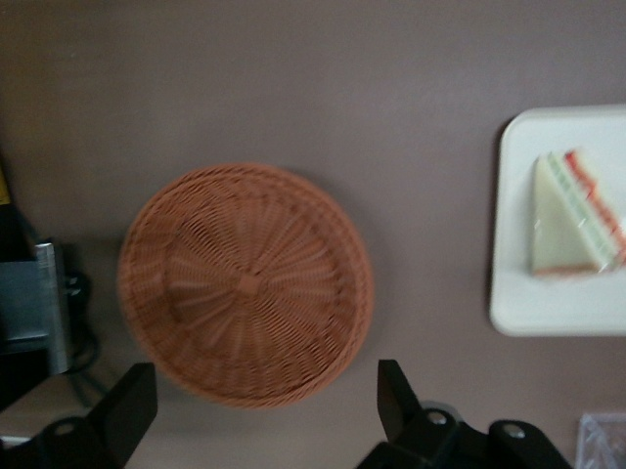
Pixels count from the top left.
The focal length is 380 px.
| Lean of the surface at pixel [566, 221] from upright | 5 degrees |
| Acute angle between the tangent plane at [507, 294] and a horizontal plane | 1 degree |
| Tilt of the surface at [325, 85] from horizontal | 0 degrees |
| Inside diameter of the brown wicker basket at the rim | 10.9 inches |
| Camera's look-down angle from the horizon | 78 degrees |
